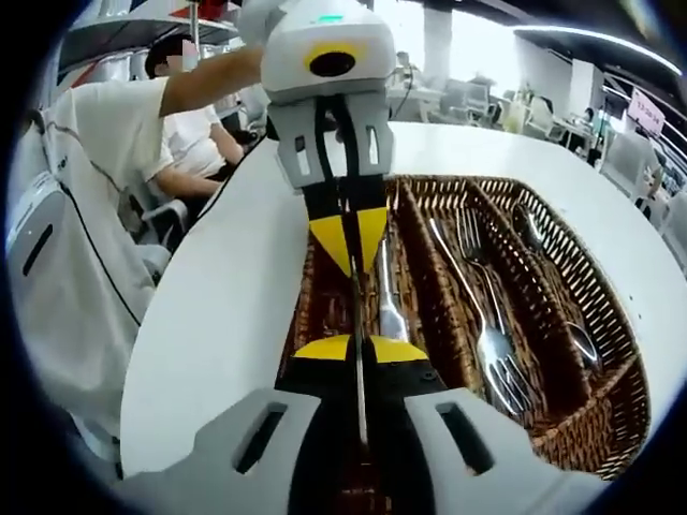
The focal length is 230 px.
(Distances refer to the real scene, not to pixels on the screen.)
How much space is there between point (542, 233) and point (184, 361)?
0.38 metres

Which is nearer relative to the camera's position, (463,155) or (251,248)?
(251,248)

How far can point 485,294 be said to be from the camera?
0.17 meters

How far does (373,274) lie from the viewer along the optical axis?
19.2 cm

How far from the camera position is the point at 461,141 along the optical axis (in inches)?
19.33

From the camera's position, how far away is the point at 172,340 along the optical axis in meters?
0.14

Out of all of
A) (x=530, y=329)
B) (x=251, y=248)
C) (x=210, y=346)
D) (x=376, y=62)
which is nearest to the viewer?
(x=376, y=62)

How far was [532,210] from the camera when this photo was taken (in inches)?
8.17

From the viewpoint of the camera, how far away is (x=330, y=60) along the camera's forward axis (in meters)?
0.09

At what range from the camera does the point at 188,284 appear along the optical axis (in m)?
0.19

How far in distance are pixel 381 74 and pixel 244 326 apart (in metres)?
0.21

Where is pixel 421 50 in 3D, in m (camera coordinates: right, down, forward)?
(0.960, -2.739, 2.359)

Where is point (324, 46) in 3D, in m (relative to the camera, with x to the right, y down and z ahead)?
(-0.014, -0.090, 0.077)

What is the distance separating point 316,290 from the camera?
14.9 cm

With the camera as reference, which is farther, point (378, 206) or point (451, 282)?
point (451, 282)

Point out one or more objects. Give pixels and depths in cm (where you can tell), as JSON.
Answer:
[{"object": "white shirt", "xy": [74, 246]}, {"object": "round white table", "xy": [215, 322], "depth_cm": 16.5}, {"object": "wicker tray", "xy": [636, 369]}]

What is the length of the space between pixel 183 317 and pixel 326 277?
0.15m

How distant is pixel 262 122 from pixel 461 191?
10.185ft
